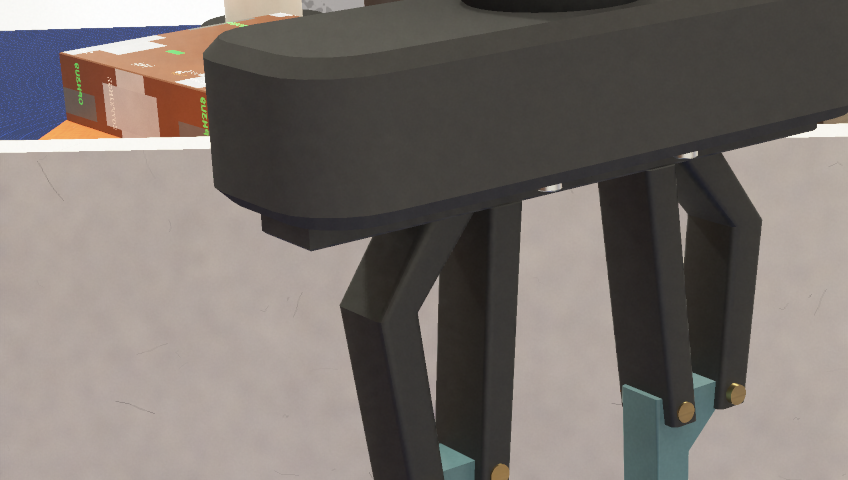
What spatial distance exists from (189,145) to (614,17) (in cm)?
41.1

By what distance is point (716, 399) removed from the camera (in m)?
0.403

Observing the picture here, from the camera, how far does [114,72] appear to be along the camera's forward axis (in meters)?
1.306

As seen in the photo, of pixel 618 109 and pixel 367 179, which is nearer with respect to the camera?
pixel 367 179

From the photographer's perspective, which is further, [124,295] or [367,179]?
[124,295]

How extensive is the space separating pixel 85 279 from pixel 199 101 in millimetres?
478

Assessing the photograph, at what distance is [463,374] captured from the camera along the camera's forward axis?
0.367 m

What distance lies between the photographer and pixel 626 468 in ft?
1.335

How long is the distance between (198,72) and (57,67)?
4418mm

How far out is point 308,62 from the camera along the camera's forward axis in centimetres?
31.4

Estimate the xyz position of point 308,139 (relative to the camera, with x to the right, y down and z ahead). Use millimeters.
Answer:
(-19, -17, 316)

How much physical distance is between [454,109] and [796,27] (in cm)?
8.3

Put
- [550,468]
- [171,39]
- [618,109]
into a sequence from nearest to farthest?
1. [618,109]
2. [550,468]
3. [171,39]

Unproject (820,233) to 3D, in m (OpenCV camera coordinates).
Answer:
(0.148, -0.002, 0.700)

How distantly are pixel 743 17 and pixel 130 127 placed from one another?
98.3cm

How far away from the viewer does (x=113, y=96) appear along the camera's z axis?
1.316 meters

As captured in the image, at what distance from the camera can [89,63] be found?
4.380ft

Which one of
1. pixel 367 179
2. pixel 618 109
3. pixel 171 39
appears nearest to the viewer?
pixel 367 179

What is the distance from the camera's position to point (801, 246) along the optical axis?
702 millimetres

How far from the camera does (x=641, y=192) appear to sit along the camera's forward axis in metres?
0.378

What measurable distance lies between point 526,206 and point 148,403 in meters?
0.178

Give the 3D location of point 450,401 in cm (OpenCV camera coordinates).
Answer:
(0.5, 3.2, 37.2)
